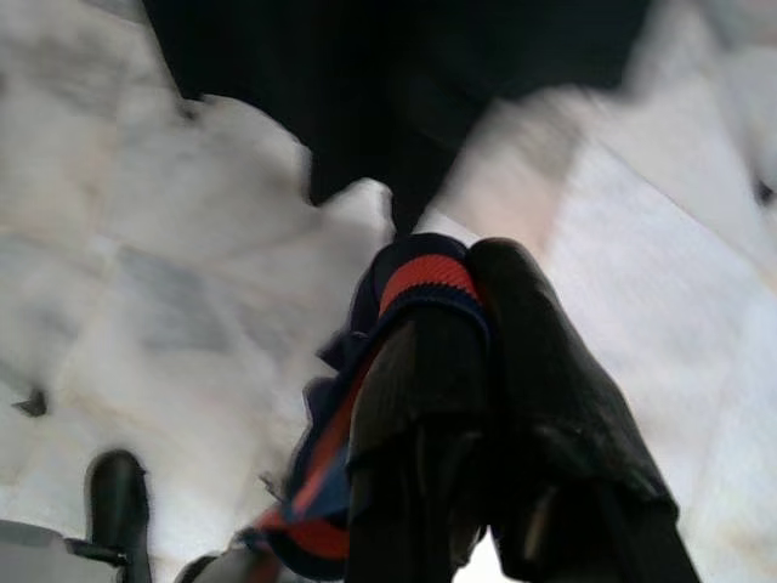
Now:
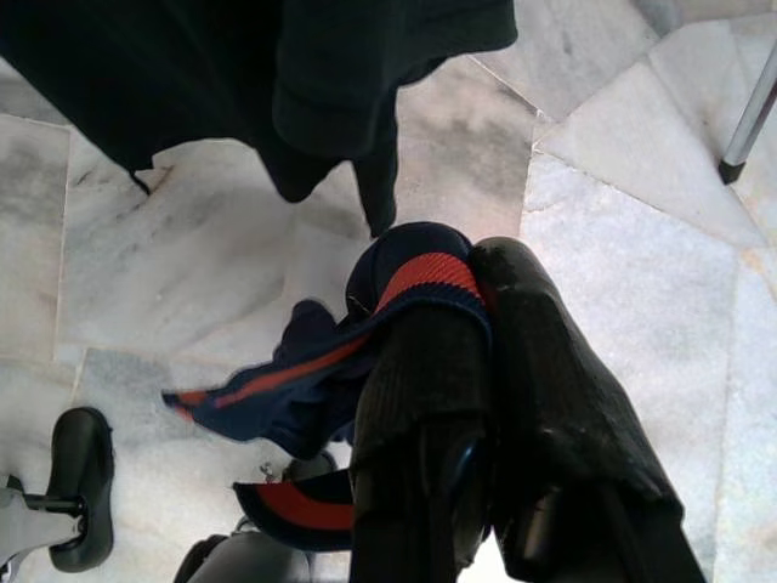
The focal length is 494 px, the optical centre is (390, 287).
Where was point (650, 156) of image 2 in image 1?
[692, 163]
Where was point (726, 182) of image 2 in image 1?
[761, 203]
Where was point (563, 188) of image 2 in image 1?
[606, 179]
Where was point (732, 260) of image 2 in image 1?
[750, 275]
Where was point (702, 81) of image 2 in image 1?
[754, 103]
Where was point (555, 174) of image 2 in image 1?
[601, 164]
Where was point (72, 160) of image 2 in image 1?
[133, 60]
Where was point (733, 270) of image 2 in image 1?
[751, 286]
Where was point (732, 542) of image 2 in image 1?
[703, 537]
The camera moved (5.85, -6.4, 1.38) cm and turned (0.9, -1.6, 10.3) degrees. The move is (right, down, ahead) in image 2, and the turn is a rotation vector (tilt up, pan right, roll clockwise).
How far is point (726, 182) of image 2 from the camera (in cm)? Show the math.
Same point in image 1: (761, 203)
Lens distortion: small
Corrected for the turn = (761, 203) rotated by (-0.9, 1.6, -10.3) degrees = (761, 142)
Disparity in y = 142 - 182 = -40 px
Pixels from centre = 142 - 287 = -145 px
Depth = (focal length * move down - pixels from centre * move ahead) / disparity = (494 * (-6.4) - (-145) * 1.38) / (-40) = (-3161.6 - (-200.1)) / (-40) = -2961.5 / (-40) = 74.0 cm
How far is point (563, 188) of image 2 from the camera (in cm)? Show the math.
Same point in image 1: (606, 179)
Lens distortion: small
Corrected for the turn = (606, 179) rotated by (-0.9, 1.6, -10.3) degrees = (599, 147)
Disparity in y = 147 - 188 = -41 px
Pixels from centre = 147 - 287 = -140 px
Depth = (focal length * move down - pixels from centre * move ahead) / disparity = (494 * (-6.4) - (-140) * 1.38) / (-41) = (-3161.6 - (-193.2)) / (-41) = -2968.4 / (-41) = 72.4 cm
